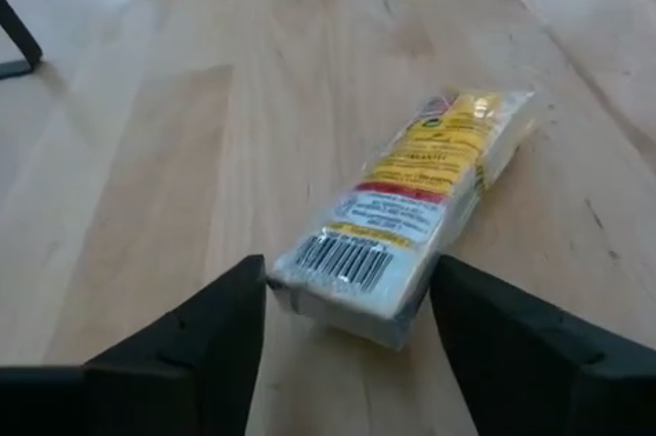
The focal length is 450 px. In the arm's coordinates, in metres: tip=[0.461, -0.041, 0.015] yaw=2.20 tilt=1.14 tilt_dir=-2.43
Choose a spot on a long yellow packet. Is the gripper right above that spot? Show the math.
Long yellow packet: pixel (350, 279)
Going straight down, the gripper lands at: (350, 270)
Gap right in the picture: about 0.001 m
Gap up in the picture: about -0.011 m
Picture right, in the arm's axes = (cos(yaw), sin(yaw)) = (cos(2.20), sin(2.20)) = (-0.589, 0.808)
Picture up, in the arm's axes = (-sin(yaw), cos(yaw)) = (-0.808, -0.589)
Move = gap right * picture right + gap up * picture up = 0.001 * (-0.589, 0.808) + (-0.011) * (-0.808, -0.589) = (0.008, 0.007) m
Target = tip + move = (0.461, -0.041) + (0.008, 0.007) = (0.469, -0.034) m
Length of the move = sqrt(0.008^2 + 0.007^2) = 0.011 m
Lined up (within 0.02 m)? 0.011 < 0.02, so yes
